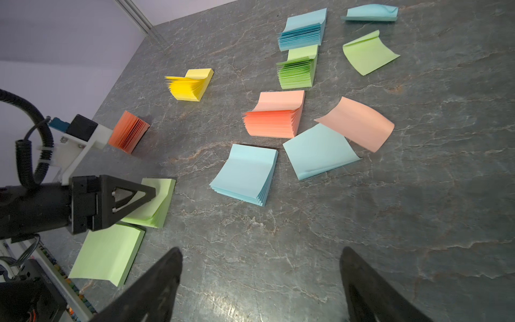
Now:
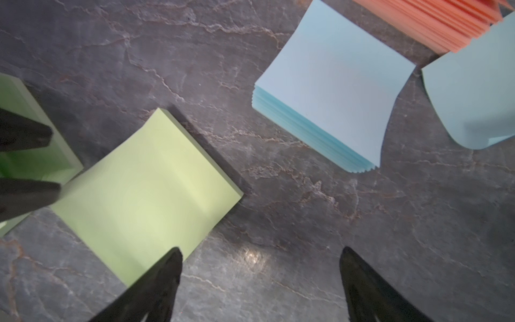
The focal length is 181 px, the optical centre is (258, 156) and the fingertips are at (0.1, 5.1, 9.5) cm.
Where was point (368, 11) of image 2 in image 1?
[258, 136]
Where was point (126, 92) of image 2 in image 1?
[174, 206]
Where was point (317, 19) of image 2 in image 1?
[236, 150]
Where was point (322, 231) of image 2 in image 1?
[260, 244]
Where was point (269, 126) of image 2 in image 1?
[227, 198]
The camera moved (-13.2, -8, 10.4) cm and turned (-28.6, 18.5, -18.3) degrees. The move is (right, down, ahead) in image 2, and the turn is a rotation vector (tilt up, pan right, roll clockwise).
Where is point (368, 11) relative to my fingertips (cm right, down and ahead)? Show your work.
In image 1: (258, 136)
Lens distortion: small
Without the rotation = (258, 136) rotated by (28.6, -18.5, 18.3) degrees = (216, 17)
Disparity in x = 216 - 368 = -152 px
Pixels from centre = 216 - 258 = -42 px
Depth = (focal length * move right - pixels from centre * move ahead) / disparity = (181 * (-13.2) - (-42) * 10.4) / (-152) = (-2389.2 - (-436.8)) / (-152) = -1952.4 / (-152) = 12.8 cm
Right of the camera ~ 7.8 cm
Down from the camera ~ -9.6 cm
From the fingertips = (right, down, depth) - fingertips = (7.8, -9.6, 12.8) - (0.1, 5.1, 9.5) = (7.7, -14.7, 3.3) cm
Would the fingertips close on that exact spot? no
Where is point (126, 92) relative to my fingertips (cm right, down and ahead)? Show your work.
In image 1: (174, 206)
Lens distortion: small
Without the rotation = (174, 206) rotated by (28.6, -18.5, 18.3) degrees = (83, 66)
Disparity in x = 83 - 126 = -43 px
Pixels from centre = 83 - 258 = -175 px
Depth = (focal length * move right - pixels from centre * move ahead) / disparity = (181 * (-13.2) - (-175) * 10.4) / (-43) = (-2389.2 - (-1820)) / (-43) = -569.2 / (-43) = 13.2 cm
Right of the camera ~ -9.7 cm
Down from the camera ~ -4.4 cm
From the fingertips = (right, down, depth) - fingertips = (-9.7, -4.4, 13.2) - (0.1, 5.1, 9.5) = (-9.8, -9.5, 3.7) cm
Would the fingertips close on that exact spot? no
